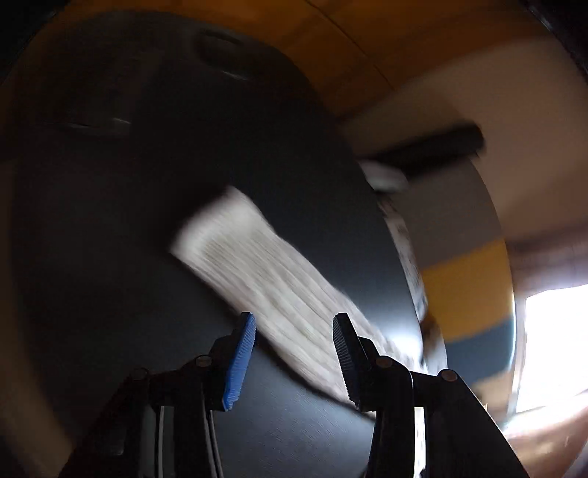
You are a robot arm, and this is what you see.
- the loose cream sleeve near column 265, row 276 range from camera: 18.4 cm
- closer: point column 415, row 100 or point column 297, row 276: point column 297, row 276
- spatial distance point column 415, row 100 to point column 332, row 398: 134.0 cm
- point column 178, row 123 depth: 16.7 cm
